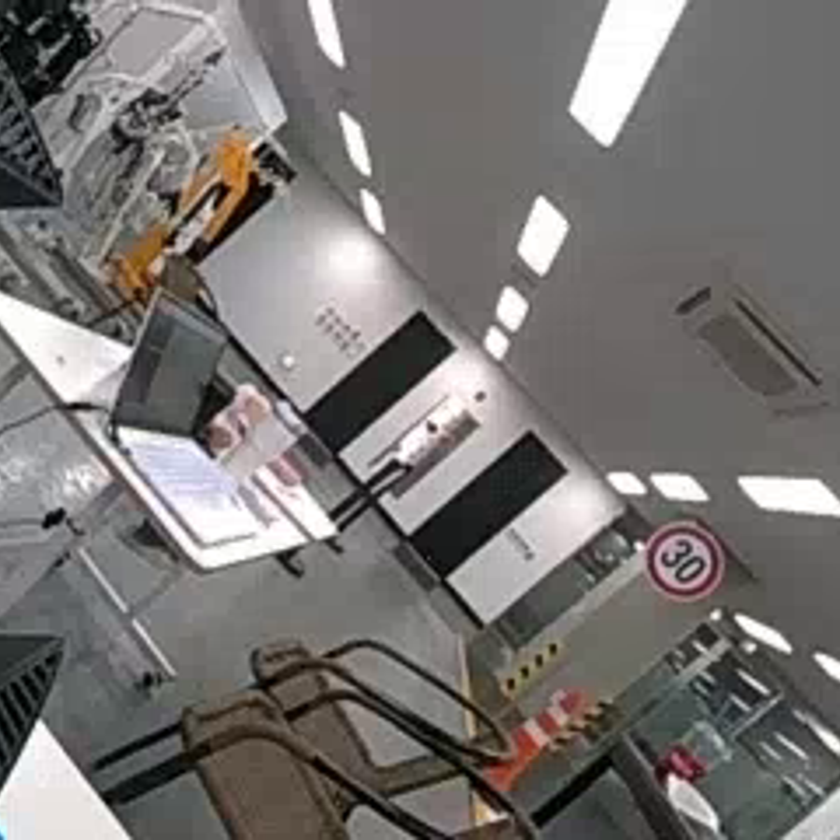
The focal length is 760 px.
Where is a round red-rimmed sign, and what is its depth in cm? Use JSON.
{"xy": [687, 561], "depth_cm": 455.5}
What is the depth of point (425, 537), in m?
9.09
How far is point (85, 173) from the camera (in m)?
5.14
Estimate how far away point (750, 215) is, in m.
3.21
